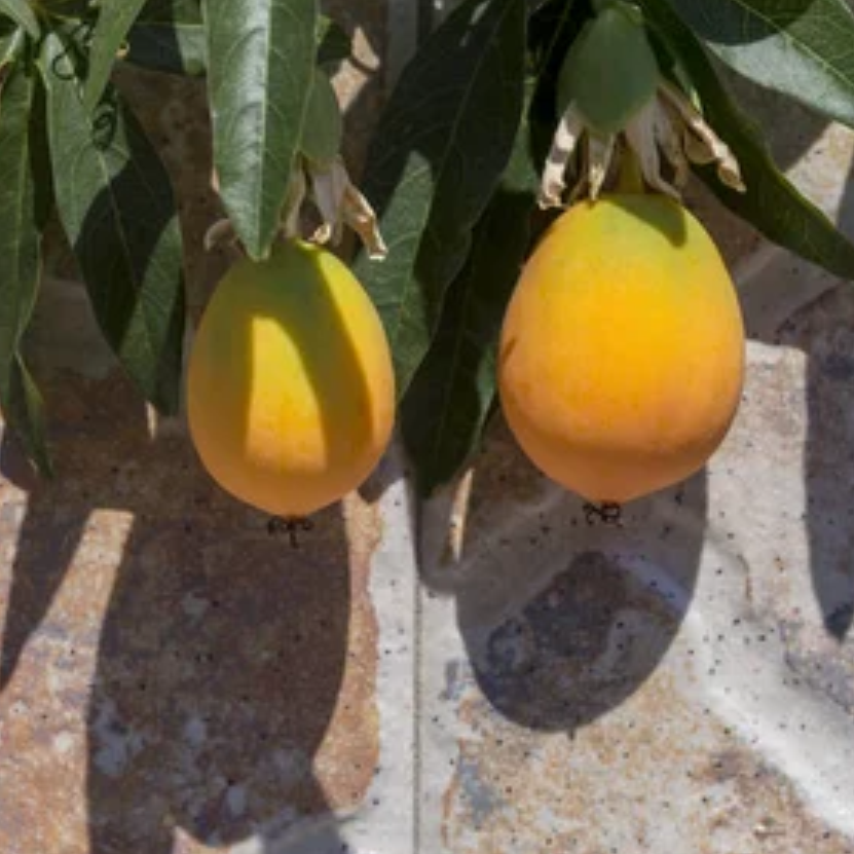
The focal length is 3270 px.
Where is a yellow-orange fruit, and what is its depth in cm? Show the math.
Position in the image: (624, 349)
Edges: (608, 500), (639, 195)
Span in the image = √((639 − 608)² + (500 − 195)²) = 307 px
Real span ≈ 5.0 cm
Depth = focal length × real span / span in the image = 3270 × 5.0 / 307 = 53.3 cm
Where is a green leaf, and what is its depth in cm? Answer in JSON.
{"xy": [442, 158], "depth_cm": 56.0}
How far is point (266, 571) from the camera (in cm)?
59.8
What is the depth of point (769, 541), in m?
0.61
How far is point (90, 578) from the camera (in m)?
0.59
